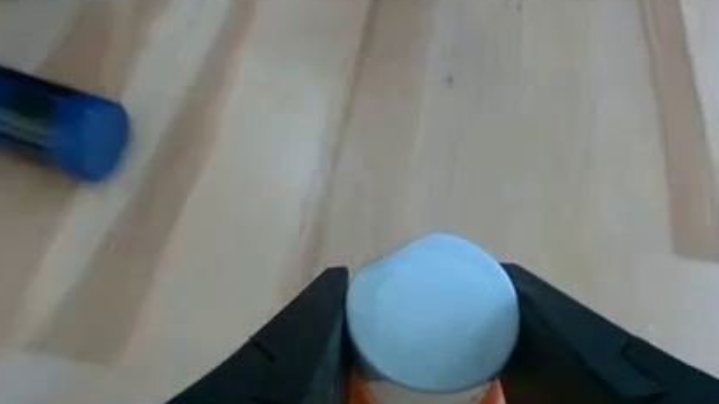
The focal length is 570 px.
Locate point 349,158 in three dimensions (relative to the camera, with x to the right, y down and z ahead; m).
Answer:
(-0.004, -0.019, 0.244)

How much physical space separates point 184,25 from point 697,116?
250 millimetres

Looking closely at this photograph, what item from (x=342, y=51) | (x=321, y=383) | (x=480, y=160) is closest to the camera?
(x=321, y=383)

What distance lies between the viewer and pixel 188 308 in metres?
0.21

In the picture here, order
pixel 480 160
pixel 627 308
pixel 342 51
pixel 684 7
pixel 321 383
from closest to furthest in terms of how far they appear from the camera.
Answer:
1. pixel 321 383
2. pixel 627 308
3. pixel 480 160
4. pixel 342 51
5. pixel 684 7

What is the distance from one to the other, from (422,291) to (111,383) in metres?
0.14

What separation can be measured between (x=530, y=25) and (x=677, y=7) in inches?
3.44

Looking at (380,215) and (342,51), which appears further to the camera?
(342,51)

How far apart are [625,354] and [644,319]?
0.16 meters

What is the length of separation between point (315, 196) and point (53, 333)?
10.5 cm

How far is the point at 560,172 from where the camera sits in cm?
24.4

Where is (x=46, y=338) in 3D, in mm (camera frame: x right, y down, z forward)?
(-107, 47, 200)

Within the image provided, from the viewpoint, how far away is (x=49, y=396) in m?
0.19

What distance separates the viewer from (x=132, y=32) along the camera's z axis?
0.28m

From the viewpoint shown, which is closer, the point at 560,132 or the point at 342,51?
the point at 560,132

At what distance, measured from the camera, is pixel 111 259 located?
216 mm

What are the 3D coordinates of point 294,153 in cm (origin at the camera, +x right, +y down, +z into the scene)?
(-2.7, -2.1, 24.5)

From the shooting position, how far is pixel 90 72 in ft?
0.86

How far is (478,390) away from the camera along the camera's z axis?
0.287ft

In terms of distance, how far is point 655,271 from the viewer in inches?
8.67

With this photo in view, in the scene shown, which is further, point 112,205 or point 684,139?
point 684,139

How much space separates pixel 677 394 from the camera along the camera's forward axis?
0.203 ft

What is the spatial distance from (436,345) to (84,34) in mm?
257
